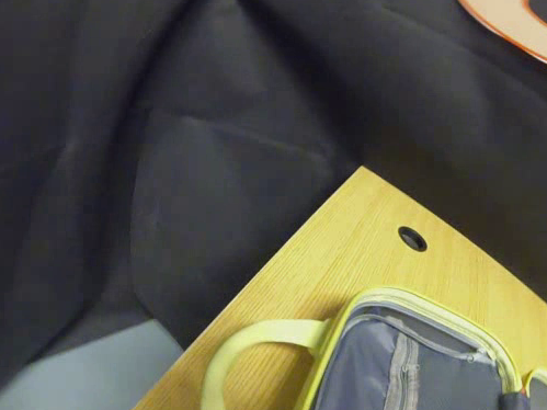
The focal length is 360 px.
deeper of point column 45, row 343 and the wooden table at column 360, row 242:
point column 45, row 343
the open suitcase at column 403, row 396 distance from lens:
24.8 centimeters
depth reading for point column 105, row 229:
79.6 centimeters
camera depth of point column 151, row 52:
57.0 centimeters
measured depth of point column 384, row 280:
43.4 centimeters
